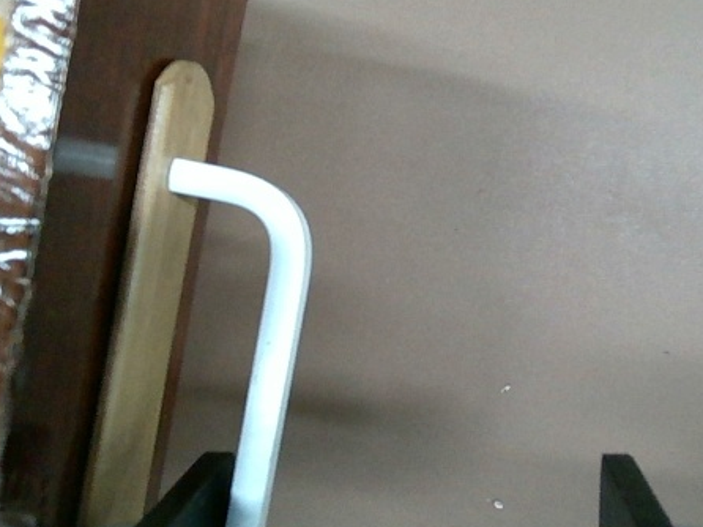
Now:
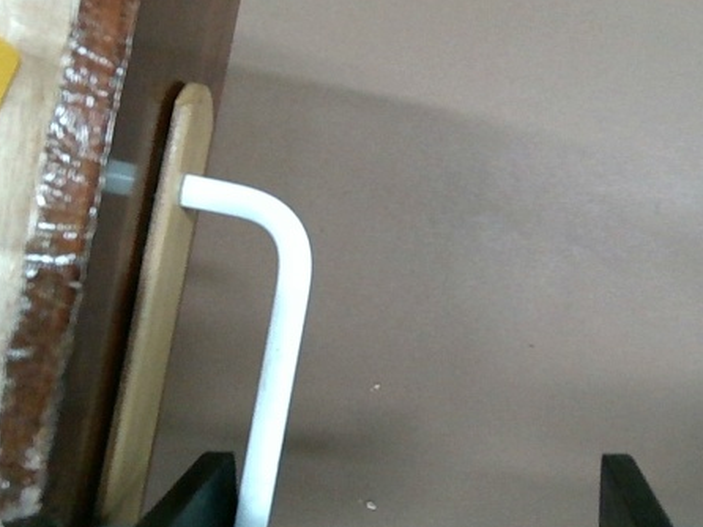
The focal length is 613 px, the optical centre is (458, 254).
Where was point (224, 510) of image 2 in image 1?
on the gripper
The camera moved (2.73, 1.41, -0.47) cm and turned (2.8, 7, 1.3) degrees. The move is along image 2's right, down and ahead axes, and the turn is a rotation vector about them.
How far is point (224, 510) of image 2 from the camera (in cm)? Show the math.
In image 1: it moves with the camera, so can't triangulate
Depth by eye ≈ 14.1 cm
